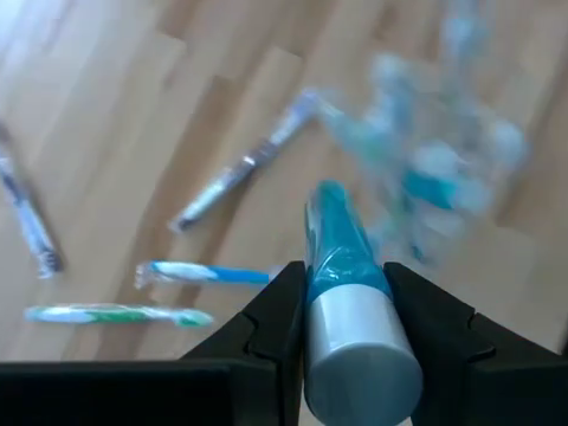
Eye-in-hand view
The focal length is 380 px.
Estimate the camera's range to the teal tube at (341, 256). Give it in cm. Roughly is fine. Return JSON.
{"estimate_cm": 9}
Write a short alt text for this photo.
A gripper holding a teal and silvery-white tube over a wooden surface with wrapped toothbrushes.
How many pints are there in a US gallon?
Eight pints
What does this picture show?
A black gripper holds a teal tube with a silvery-white end above a wooden surface, where wrapped toothbrushes and a blurry cluster of clear and teal items lie.
